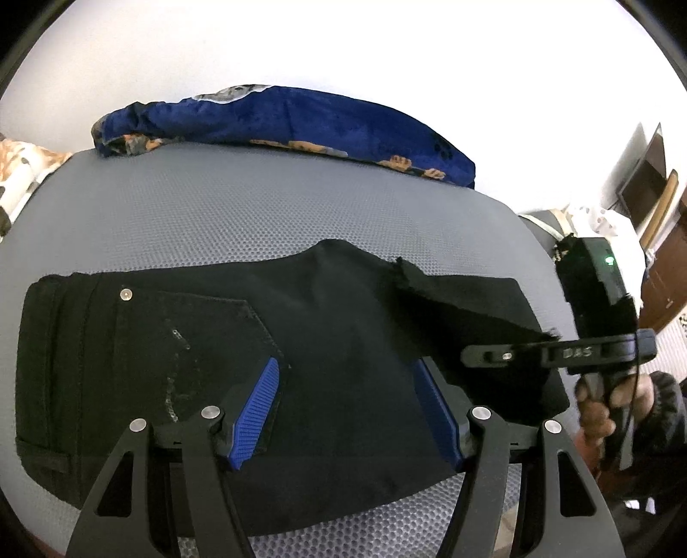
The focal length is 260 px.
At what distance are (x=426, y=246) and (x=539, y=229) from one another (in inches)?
28.42

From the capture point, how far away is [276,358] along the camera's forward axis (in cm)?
18.7

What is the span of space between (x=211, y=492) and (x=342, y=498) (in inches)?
5.23

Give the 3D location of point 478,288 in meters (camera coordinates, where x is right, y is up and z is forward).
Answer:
(0.176, 0.003, 0.313)

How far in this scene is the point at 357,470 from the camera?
0.503 feet

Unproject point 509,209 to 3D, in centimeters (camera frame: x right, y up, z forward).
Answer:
(49.0, 23.9, 64.7)

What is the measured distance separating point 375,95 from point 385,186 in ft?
0.740

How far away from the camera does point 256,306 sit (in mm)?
206

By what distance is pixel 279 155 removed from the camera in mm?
392

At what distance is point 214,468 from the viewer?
0.053m

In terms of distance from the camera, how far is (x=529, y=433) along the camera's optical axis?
64 mm

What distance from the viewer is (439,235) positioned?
384mm

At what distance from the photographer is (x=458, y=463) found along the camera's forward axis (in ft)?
0.204

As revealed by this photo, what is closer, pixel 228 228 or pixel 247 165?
pixel 228 228

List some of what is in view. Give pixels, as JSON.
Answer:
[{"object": "grey mesh mattress", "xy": [241, 206]}]

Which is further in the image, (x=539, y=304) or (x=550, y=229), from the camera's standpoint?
(x=550, y=229)

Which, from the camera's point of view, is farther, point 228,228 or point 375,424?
point 228,228

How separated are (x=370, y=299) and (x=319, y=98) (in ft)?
1.162
